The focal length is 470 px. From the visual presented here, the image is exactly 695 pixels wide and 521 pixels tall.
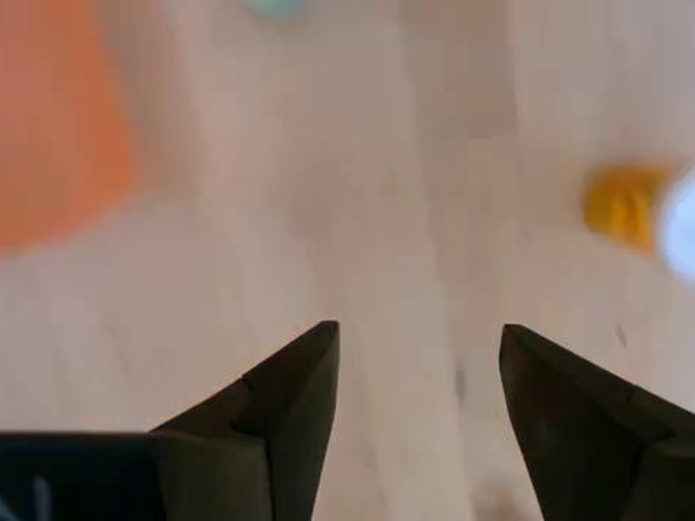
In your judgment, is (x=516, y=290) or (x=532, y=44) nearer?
(x=532, y=44)

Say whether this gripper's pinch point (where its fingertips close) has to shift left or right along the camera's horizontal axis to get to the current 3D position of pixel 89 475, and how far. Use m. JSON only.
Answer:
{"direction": "left", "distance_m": 0.037}

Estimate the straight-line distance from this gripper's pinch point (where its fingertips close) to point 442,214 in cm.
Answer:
12.7

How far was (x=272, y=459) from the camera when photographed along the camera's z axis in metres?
0.06

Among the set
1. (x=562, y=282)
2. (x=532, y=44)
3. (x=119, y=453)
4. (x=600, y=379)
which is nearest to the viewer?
(x=119, y=453)

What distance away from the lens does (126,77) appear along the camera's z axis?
209 millimetres

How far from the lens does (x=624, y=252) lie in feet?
0.75

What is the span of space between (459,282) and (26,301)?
0.21 meters

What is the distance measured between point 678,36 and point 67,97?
27.6 cm

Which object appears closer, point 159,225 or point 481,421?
point 159,225

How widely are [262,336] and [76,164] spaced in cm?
11.5

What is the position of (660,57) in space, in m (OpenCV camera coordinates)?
(0.146, -0.095, 0.208)

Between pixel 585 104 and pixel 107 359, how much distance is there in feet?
0.86

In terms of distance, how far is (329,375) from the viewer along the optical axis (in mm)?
91

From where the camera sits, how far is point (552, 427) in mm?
76

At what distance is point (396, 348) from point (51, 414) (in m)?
0.18

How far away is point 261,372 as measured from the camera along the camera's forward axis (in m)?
0.08

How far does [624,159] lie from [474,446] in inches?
6.67

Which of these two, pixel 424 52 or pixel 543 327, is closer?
pixel 424 52

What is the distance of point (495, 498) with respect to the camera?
0.862 feet

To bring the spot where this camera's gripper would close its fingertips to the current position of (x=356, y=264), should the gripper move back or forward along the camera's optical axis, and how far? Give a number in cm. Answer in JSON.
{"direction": "forward", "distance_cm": 12.1}

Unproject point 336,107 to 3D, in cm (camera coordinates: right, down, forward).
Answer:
(-0.4, -6.9, 21.3)

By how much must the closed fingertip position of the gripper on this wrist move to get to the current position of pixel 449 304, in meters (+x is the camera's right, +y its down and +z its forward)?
(0.035, 0.002, 0.127)

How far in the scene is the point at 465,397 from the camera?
247 millimetres

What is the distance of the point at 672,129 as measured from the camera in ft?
0.71

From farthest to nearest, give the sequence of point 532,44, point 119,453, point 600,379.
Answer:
point 532,44 > point 600,379 > point 119,453

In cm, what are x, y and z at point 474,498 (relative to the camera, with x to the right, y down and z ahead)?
(7.3, 13.7, 26.2)
